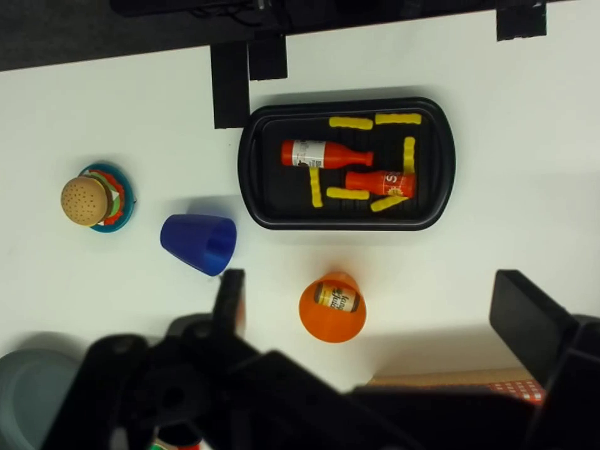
Please estimate how far pixel (439, 27) lies from the black tray seen at (282, 194). No need to be exact. Tell me briefly.
Answer: Straight-line distance, pixel (439, 27) to the black tray seen at (282, 194): 27cm.
Need depth of the black tray seen at (282, 194) from the camera. No need to be exact. Answer in a sentence.
Answer: The black tray seen at (282, 194) lies at roughly 60cm from the camera.
What's the depth of the blue cup seen at (197, 243) in this frame? No need to be exact. Answer in a sentence.
Answer: The distance from the camera to the blue cup seen at (197, 243) is 56cm.
Find the depth of pixel (196, 279). No need to be exact. Tell me briefly.
Answer: The z-distance from the camera to pixel (196, 279) is 65cm.
distance the blue cup seen at (197, 243) and the orange cup seen at (331, 324)
No need to be exact. Answer in a sentence.
Answer: The Euclidean distance from the blue cup seen at (197, 243) to the orange cup seen at (331, 324) measures 19cm.
Pixel (495, 157) is how far from the camera? No need to be exact. Tell me briefly.
Answer: The z-distance from the camera to pixel (495, 157) is 54cm.
Give me the depth of pixel (80, 224). No need to be exact. Tell me briefly.
Answer: The distance between the lens and pixel (80, 224) is 61cm.
